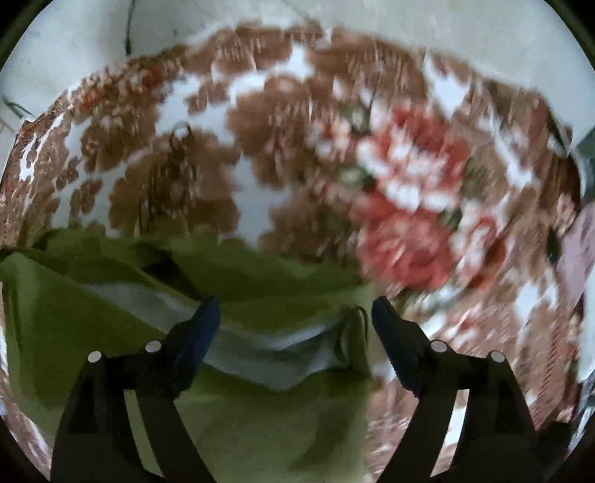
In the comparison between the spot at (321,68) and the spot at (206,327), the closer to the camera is the spot at (206,327).
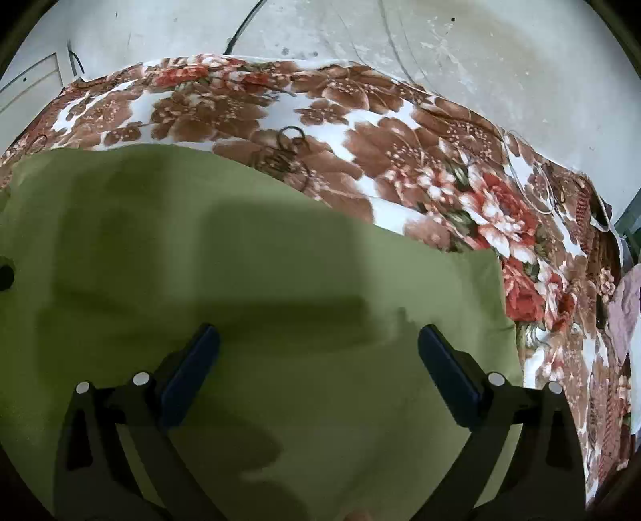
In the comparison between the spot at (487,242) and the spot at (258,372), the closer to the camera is the spot at (258,372).
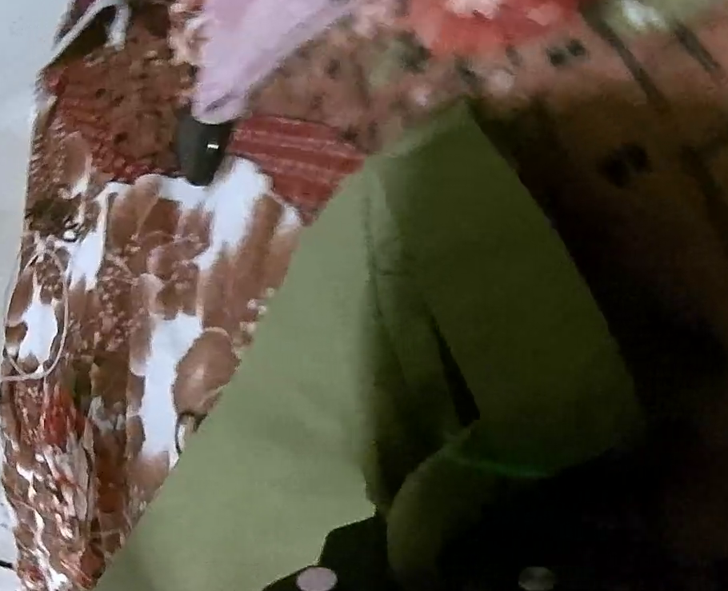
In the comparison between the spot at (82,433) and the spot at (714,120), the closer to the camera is the spot at (714,120).
